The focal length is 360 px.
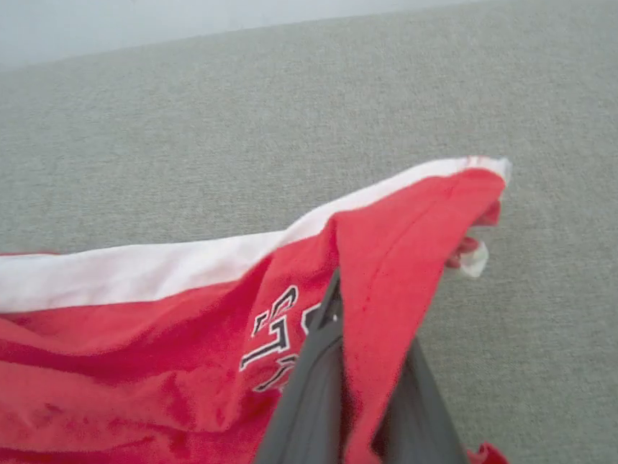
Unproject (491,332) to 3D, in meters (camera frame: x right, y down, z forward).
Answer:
(0.082, 0.045, 0.149)

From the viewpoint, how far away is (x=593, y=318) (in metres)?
0.142

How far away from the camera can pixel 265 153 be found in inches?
9.27

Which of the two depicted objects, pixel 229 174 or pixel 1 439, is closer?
pixel 1 439

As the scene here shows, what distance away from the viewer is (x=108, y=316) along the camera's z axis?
0.185m

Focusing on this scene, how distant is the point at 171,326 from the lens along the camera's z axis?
16.8cm

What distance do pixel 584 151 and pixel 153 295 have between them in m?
0.255

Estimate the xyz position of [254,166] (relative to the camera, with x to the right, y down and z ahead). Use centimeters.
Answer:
(-3.2, -4.0, 23.0)

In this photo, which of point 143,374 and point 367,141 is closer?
point 143,374

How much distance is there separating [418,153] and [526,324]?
0.388 ft

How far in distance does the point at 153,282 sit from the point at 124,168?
0.095 metres

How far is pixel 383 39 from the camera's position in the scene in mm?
303

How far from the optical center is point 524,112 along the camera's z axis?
222 mm

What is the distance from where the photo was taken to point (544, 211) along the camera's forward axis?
0.177 meters

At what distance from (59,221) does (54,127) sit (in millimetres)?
108

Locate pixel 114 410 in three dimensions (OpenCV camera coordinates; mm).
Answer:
(-80, 74, 154)

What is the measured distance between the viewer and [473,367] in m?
0.143

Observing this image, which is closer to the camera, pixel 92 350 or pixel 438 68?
pixel 92 350

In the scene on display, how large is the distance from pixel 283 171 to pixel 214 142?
57 millimetres

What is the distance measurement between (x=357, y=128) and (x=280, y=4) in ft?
1.100

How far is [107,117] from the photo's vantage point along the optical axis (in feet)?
0.961

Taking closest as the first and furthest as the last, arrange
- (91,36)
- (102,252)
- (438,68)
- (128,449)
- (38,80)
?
(128,449), (102,252), (438,68), (38,80), (91,36)

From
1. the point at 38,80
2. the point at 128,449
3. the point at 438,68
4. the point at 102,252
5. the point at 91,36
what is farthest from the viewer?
the point at 91,36
